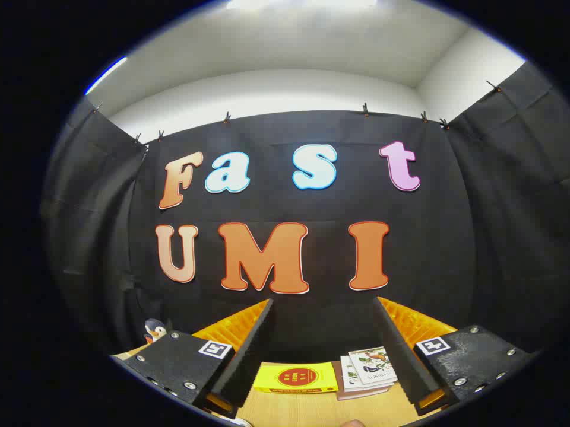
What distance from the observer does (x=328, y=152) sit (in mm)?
829

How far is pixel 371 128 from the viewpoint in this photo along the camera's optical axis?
2.761 ft

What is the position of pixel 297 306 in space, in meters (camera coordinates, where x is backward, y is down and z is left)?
(-0.652, 0.396, -0.031)

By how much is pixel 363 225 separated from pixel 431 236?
12.36 inches

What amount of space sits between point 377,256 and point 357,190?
31.8cm

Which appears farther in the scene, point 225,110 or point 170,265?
point 225,110

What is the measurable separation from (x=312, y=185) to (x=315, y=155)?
0.589ft

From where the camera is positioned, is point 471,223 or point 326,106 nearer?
point 471,223

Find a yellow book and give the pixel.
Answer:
(296, 377)

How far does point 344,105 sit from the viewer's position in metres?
1.122

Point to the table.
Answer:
[317, 410]

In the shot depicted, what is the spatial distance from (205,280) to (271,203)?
474 mm

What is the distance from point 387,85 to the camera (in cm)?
125.3

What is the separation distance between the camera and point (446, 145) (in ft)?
2.429

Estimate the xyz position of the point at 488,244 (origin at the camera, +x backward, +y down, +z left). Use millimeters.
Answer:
(-498, 154, -899)

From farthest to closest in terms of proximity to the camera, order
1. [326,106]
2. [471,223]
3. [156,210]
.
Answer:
[326,106]
[156,210]
[471,223]

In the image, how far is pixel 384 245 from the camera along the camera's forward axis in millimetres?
666

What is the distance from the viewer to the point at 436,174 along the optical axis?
0.708 meters

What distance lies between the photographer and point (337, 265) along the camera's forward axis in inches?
26.52
